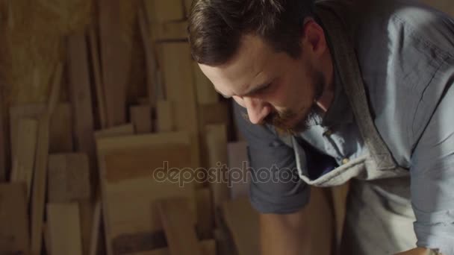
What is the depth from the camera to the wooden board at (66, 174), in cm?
136.0
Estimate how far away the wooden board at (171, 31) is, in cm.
142.3
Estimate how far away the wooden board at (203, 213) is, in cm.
154.0
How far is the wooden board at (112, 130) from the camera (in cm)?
140.0
